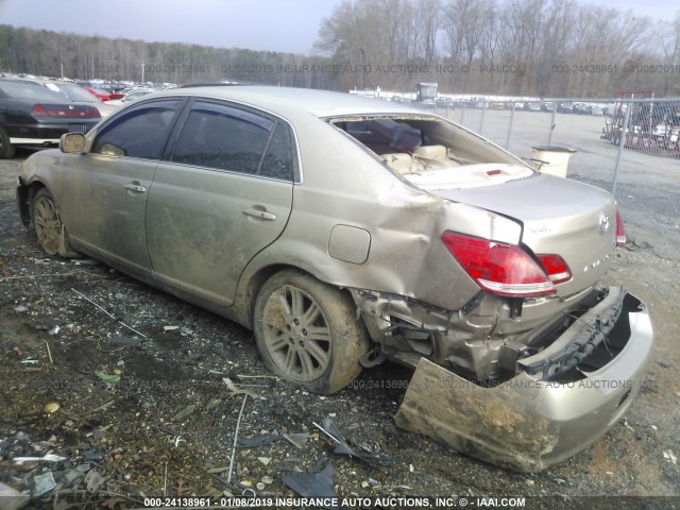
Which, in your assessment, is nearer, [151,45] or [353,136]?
[353,136]

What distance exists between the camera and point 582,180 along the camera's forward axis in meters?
9.84

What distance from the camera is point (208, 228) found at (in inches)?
126

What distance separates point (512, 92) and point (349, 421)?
3602 centimetres

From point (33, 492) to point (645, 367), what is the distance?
2.90m

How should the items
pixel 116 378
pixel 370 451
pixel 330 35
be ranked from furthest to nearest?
1. pixel 330 35
2. pixel 116 378
3. pixel 370 451

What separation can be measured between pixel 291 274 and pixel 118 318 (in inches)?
65.5

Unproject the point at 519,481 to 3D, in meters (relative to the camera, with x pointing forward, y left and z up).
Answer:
(2.42, -0.84, -1.06)

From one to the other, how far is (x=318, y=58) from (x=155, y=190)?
134ft

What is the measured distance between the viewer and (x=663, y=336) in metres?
4.07

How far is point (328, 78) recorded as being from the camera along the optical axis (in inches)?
1229

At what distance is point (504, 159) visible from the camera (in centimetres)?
355

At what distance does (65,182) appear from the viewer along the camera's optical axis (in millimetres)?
4371

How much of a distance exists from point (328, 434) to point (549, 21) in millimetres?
42896

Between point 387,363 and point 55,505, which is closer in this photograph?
point 55,505

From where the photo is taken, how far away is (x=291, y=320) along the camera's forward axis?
292cm

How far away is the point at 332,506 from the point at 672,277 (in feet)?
16.1

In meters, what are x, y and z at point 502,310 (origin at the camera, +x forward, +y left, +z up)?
(2.24, -0.70, -0.24)

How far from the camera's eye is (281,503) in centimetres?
220

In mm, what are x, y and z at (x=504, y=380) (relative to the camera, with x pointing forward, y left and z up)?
(2383, -758, -581)

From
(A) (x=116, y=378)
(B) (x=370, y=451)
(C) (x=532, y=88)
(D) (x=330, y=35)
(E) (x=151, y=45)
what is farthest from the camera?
(E) (x=151, y=45)

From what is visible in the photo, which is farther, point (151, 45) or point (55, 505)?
point (151, 45)

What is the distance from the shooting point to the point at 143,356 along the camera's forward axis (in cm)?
328
